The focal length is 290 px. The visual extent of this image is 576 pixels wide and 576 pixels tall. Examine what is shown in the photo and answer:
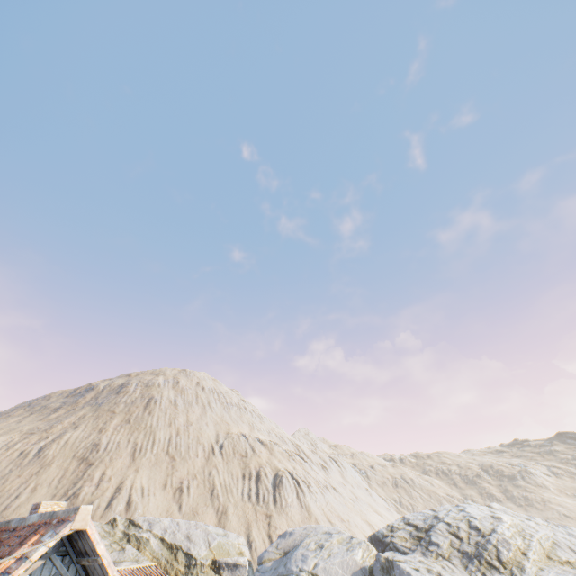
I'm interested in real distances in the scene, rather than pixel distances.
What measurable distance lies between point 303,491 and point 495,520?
32.4m

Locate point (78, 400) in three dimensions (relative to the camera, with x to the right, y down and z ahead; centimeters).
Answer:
(-5299, 2838, 7294)

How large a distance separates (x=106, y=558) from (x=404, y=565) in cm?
2128

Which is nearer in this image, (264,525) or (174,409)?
(264,525)

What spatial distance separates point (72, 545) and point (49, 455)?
59947 mm

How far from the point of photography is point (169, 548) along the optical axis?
73.4 ft

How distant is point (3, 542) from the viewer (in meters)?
5.40

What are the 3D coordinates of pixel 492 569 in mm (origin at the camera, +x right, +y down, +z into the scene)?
(13308, 18280, 18719)

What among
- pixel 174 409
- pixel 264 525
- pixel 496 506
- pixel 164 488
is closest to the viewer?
pixel 496 506

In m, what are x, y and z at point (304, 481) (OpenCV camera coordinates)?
(2.98, 34.60, 51.62)

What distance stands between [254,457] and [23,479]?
35780 mm

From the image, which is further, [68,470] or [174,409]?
[174,409]

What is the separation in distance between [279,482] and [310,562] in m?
30.9

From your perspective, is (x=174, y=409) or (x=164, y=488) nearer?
(x=164, y=488)

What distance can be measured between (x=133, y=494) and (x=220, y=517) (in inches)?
502

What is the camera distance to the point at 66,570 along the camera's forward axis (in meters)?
5.16

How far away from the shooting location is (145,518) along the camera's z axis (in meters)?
24.6

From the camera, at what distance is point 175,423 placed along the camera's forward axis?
62.8 m

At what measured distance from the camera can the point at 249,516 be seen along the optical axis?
4134 cm

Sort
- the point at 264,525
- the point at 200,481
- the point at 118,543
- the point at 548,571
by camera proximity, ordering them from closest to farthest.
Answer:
the point at 548,571 → the point at 118,543 → the point at 264,525 → the point at 200,481

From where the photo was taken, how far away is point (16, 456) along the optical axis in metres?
47.8

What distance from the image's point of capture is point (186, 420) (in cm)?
6562

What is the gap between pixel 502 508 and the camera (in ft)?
90.4
